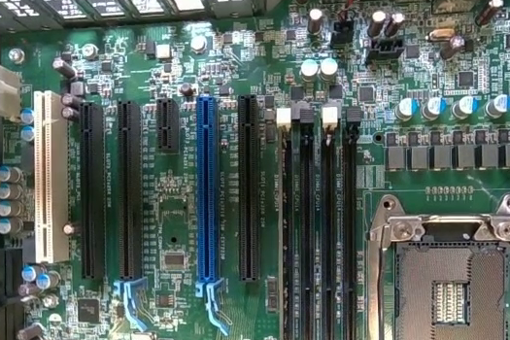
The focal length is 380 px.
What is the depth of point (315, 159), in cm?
18.6
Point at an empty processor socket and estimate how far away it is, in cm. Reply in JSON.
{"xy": [451, 300], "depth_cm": 18.1}
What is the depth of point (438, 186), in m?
0.18
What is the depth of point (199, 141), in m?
0.19
